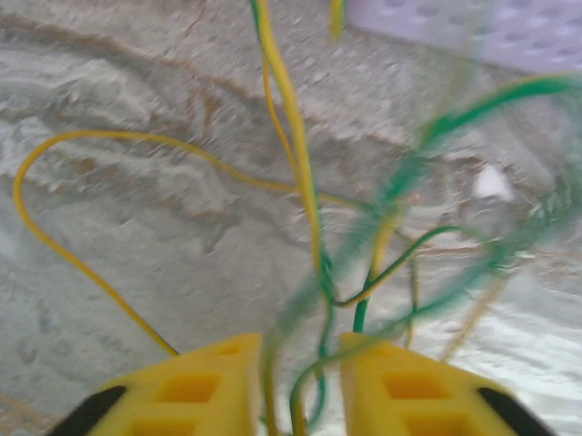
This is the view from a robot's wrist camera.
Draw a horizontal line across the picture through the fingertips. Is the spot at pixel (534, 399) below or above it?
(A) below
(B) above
(A)
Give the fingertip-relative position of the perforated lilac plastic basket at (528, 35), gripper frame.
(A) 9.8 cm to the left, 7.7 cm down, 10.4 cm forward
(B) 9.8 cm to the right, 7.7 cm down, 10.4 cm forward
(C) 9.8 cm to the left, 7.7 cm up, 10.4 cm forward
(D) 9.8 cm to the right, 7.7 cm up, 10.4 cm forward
(D)
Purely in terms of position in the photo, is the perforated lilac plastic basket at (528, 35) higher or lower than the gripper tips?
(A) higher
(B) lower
(A)
